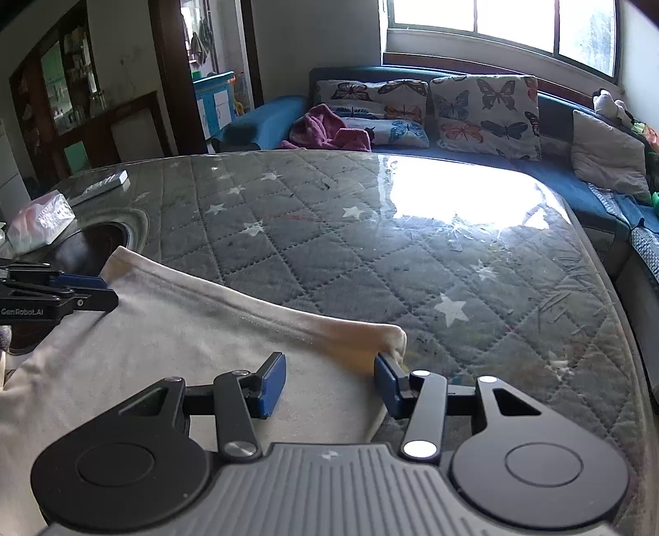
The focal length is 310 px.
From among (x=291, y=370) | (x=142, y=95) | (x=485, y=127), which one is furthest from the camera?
(x=142, y=95)

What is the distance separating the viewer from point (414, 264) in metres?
0.240

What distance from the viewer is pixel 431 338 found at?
0.618 ft

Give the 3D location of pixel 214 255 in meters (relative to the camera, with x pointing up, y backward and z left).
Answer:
(0.028, -0.267, 0.105)

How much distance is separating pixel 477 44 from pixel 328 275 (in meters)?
2.433

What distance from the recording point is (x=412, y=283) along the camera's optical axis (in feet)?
0.739

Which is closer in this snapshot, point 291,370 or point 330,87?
point 291,370

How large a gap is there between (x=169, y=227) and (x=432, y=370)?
305 millimetres

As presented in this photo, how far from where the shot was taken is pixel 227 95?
279.3 cm

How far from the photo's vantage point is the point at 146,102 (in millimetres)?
1766

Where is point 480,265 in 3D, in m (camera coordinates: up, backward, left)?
(0.016, -0.235, -0.125)

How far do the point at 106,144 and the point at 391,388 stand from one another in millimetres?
3059

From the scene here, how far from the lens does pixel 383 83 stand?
1354 millimetres

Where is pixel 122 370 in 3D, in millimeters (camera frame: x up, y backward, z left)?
(-60, -173, 145)

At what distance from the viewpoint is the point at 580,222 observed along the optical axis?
3.068 feet

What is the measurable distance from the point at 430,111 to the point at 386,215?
1.446m

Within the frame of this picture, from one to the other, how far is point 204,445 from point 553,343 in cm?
23.0

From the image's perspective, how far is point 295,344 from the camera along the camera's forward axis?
18.5cm

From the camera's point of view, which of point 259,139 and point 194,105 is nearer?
point 259,139

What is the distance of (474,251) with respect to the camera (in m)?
0.248

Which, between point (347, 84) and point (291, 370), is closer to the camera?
point (291, 370)

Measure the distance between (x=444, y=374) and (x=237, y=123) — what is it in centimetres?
128.7

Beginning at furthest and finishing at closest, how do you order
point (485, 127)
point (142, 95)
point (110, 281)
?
point (142, 95), point (485, 127), point (110, 281)
